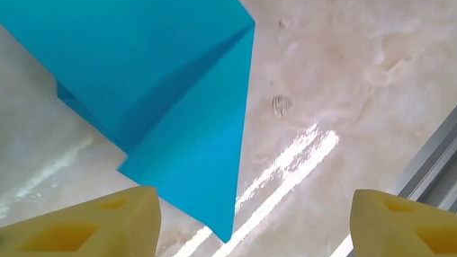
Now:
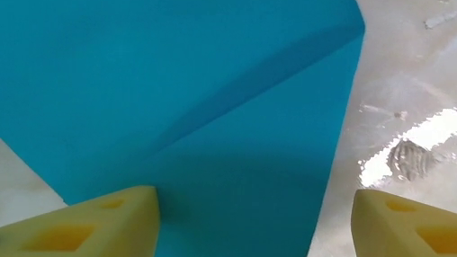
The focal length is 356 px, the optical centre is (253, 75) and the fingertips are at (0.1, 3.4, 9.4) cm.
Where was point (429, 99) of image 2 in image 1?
[284, 75]
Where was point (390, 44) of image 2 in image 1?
[263, 49]
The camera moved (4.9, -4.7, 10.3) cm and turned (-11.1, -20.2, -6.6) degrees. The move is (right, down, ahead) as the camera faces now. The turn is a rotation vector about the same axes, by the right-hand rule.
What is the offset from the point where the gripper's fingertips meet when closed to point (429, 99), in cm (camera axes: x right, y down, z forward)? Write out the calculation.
In image 1: (284, 75)
Lens distortion: small
With the camera's turn undone = (284, 75) rotated by (11.1, 20.2, 6.6) degrees = (427, 13)
Shift in y = 13 - 99 = -86 px
Pixels from centre = 13 - 75 = -62 px
Depth = (focal length * move down - pixels from centre * move ahead) / shift = (356 * (-4.7) - (-62) * 10.3) / (-86) = (-1673.2 - (-638.6)) / (-86) = -1034.6 / (-86) = 12.0 cm
Right of the camera = (x - centre x) * depth / focal length = (429 - 253) * 12.0 / 356 = 5.9 cm
Down from the camera = (y - centre y) * depth / focal length = (99 - 75) * 12.0 / 356 = 0.8 cm
Offset = (right, down, depth) - fingertips = (5.9, 0.8, 12.0) - (0.1, 3.4, 9.4) = (5.8, -2.6, 2.6) cm
Is that point where the fingertips would close? no
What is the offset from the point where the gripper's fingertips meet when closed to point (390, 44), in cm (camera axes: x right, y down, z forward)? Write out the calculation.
In image 1: (263, 49)
Lens distortion: small
With the camera's turn undone = (263, 49) rotated by (11.1, 20.2, 6.6) degrees = (406, -18)
Shift in y = -18 - 44 = -62 px
Pixels from centre = -18 - 75 = -93 px
Depth = (focal length * move down - pixels from centre * move ahead) / shift = (356 * (-4.7) - (-93) * 10.3) / (-62) = (-1673.2 - (-957.9)) / (-62) = -715.3 / (-62) = 11.5 cm
Right of the camera = (x - centre x) * depth / focal length = (390 - 253) * 11.5 / 356 = 4.4 cm
Down from the camera = (y - centre y) * depth / focal length = (44 - 75) * 11.5 / 356 = -1.0 cm
Offset = (right, down, depth) - fingertips = (4.4, -1.0, 11.5) - (0.1, 3.4, 9.4) = (4.3, -4.4, 2.1) cm
Is that point where the fingertips would close? no
